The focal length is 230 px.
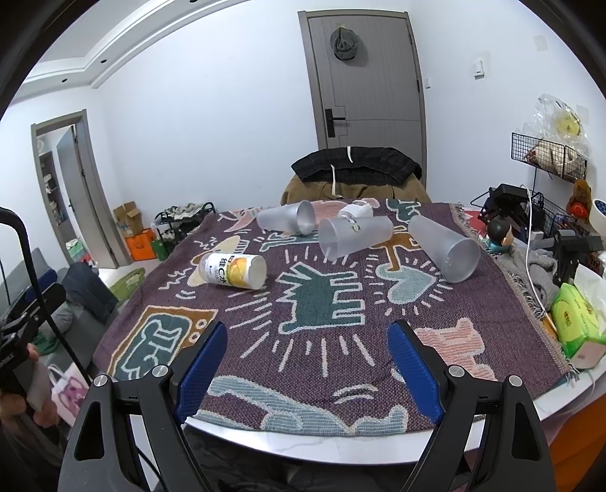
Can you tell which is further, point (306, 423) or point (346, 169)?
point (346, 169)

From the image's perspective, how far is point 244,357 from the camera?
0.30m

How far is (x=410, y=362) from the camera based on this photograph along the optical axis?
3.37 inches

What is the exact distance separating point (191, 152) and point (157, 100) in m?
0.71

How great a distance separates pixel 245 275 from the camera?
390mm

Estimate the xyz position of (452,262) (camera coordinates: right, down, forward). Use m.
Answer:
(0.246, 0.003, 0.340)

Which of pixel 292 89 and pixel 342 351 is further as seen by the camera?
pixel 292 89

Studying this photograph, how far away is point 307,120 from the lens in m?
1.60

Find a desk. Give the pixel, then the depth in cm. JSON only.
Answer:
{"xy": [341, 452], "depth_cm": 17.8}

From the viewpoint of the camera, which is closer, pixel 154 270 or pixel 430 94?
pixel 154 270

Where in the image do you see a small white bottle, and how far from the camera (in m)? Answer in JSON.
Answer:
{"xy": [354, 210], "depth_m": 0.531}

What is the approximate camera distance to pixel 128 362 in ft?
0.93

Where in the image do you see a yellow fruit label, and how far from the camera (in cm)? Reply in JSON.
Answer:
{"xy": [235, 271], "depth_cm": 39.6}

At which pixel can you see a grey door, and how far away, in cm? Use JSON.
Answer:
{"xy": [364, 76], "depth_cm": 133.6}

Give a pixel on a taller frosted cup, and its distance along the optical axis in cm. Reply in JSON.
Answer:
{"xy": [445, 248], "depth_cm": 34.3}

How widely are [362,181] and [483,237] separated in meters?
0.49

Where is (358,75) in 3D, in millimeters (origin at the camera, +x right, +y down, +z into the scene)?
(398, -1412, 1337)

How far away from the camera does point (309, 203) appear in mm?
576

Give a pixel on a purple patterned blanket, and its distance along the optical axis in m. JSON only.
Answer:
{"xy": [322, 303], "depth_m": 0.373}

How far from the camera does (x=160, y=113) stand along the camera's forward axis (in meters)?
1.56

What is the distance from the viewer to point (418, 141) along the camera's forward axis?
61.79 inches

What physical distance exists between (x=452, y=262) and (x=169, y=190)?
2431 millimetres

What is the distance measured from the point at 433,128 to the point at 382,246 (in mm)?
1498
